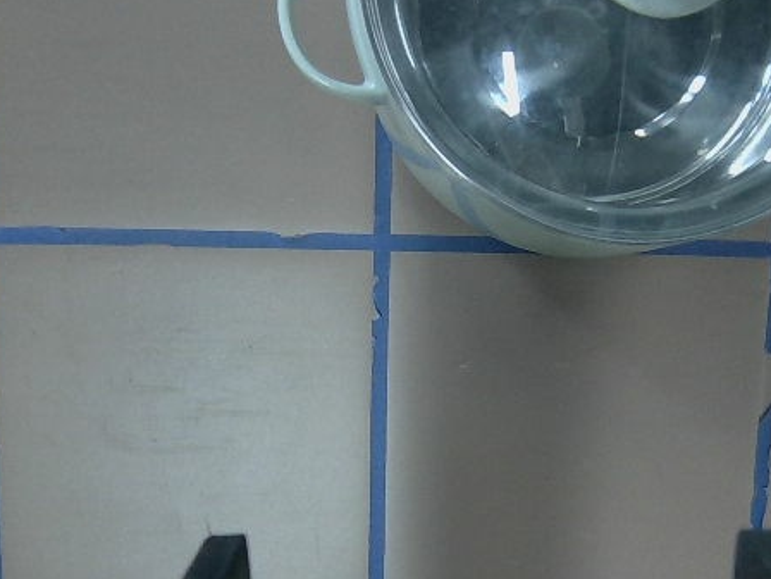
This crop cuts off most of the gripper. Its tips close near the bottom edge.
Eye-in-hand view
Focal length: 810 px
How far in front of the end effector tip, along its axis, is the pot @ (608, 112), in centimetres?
30.5
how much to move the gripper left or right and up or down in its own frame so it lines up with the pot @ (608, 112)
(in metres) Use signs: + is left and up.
(-0.076, 0.111)
